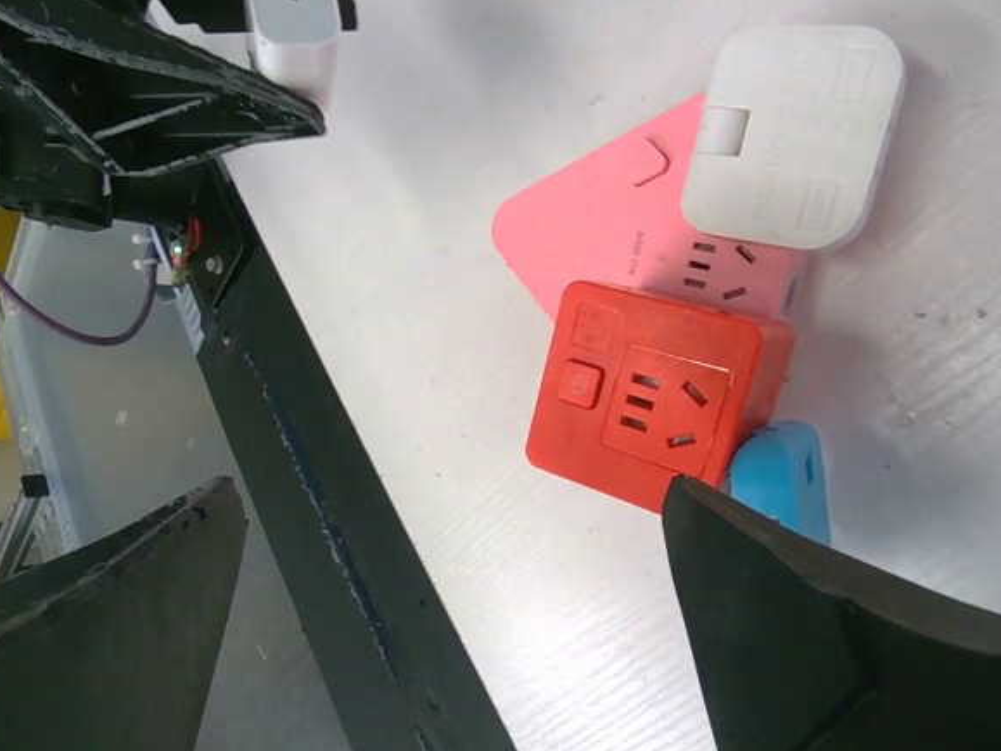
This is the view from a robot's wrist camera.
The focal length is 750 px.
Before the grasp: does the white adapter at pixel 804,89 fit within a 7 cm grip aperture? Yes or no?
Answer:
yes
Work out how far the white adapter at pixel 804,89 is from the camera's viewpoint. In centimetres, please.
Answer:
22.2 cm
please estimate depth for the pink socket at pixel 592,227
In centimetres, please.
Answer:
27.8 cm
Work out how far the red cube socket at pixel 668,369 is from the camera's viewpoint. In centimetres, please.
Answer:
20.8 cm
